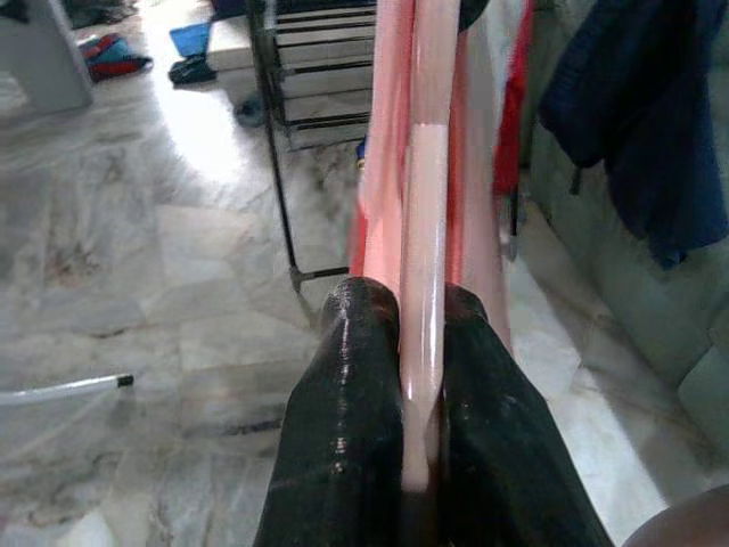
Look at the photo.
I'd like the distance from the camera to the point at (269, 326). Reply in plain English.

I'd say 103 centimetres.

I'd like the distance from the camera to the point at (432, 398). Reply in plain English.

I'd say 7 centimetres.

I'd like the distance from the camera to the point at (432, 166). Reply in plain English.

I'd say 8 centimetres.

I'd like the distance from the camera to the point at (91, 215). Reply in plain English.

I'd say 134 centimetres.

